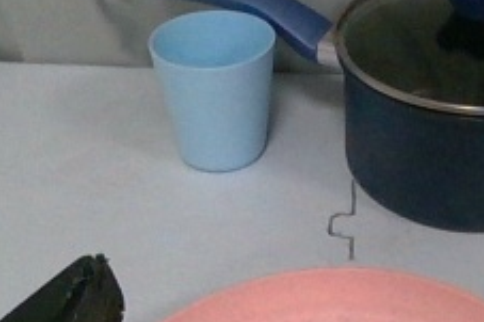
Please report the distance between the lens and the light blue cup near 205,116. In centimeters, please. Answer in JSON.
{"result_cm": 52.1}

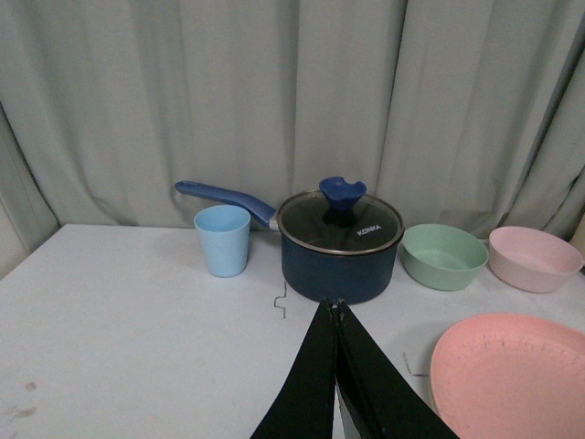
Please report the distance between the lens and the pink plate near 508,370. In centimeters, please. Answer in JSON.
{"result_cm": 38.9}

